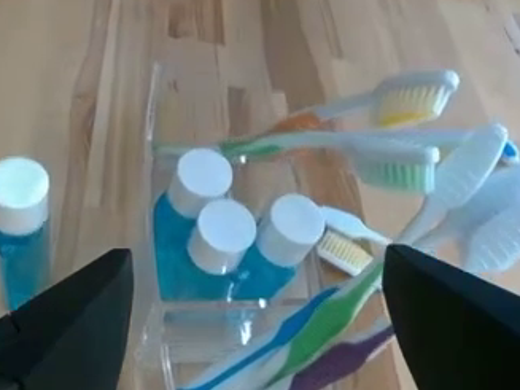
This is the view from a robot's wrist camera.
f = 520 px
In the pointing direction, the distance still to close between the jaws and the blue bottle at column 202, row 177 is 9.1 cm.
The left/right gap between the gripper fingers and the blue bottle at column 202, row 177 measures 1.7 cm to the left.
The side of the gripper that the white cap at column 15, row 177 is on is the left.
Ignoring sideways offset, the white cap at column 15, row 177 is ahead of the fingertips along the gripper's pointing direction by 7.8 cm.
